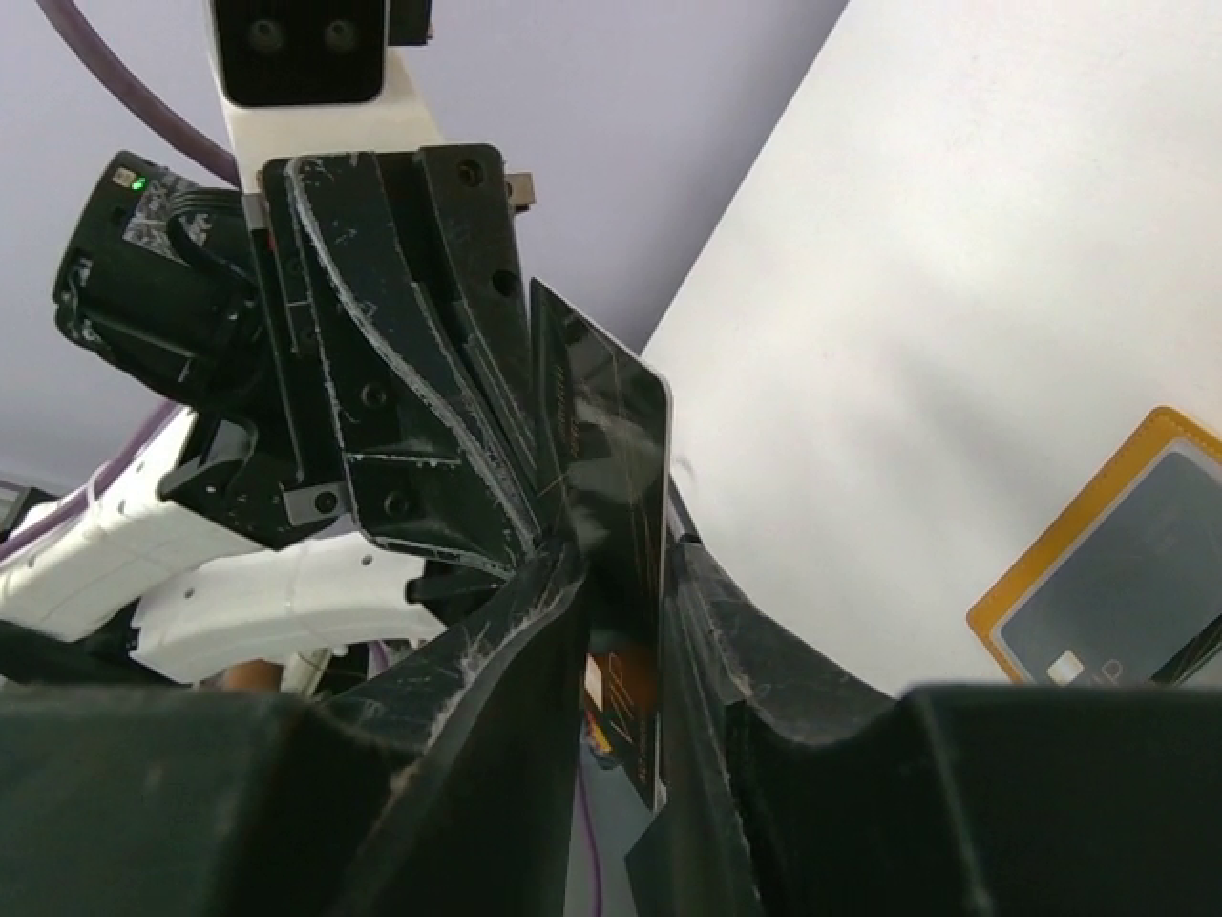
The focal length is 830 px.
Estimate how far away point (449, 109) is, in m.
0.599
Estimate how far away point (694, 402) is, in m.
0.569
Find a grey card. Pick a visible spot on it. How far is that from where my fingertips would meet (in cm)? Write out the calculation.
Where the fingertips would meet: pixel (621, 556), depth ~ 14.9 cm
Grey card: pixel (1184, 562), depth ~ 25.0 cm
Forward = object depth - fingertip depth = 25.0 - 14.9 = 10.1 cm
Right of the fingertips ~ 17.1 cm
Down from the fingertips ~ 1.5 cm
Distance = sqrt(forward**2 + right**2 + down**2) = sqrt(10.1**2 + 17.1**2 + 1.5**2) = 19.9 cm
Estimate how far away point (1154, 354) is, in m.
0.286
